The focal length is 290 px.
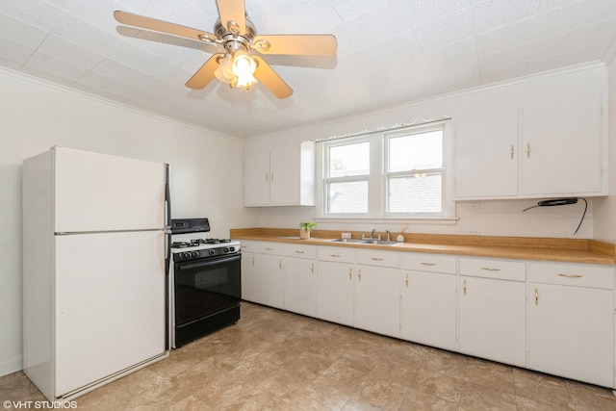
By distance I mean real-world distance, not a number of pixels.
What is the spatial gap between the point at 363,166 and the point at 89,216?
2953mm

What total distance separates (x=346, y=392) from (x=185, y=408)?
42.6 inches

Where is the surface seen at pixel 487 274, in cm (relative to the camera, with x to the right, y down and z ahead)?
(149, 58, 238)

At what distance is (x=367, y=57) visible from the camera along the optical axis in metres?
2.17

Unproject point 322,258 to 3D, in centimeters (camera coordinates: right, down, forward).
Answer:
(17, 61, 330)

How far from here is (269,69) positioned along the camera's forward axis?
1731 mm

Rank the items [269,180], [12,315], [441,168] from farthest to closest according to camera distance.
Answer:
[269,180] > [441,168] > [12,315]

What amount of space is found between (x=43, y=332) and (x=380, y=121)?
3.54 m

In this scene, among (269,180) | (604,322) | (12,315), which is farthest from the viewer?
(269,180)

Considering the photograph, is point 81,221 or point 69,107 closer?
point 81,221

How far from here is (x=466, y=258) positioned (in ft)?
8.09

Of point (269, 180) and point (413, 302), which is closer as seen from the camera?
point (413, 302)

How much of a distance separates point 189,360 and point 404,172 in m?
2.94

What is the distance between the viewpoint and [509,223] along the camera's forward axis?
2.78m

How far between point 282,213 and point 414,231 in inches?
79.1

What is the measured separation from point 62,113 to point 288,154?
243 centimetres

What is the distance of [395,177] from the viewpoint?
352 cm

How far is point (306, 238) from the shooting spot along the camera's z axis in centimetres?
378

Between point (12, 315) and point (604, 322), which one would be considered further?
point (12, 315)

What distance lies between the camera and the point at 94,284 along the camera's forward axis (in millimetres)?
2078

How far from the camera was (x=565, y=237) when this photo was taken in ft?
8.35

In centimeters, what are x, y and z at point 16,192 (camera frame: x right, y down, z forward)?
(-244, -11, 240)

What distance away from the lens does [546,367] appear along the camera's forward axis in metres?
2.17
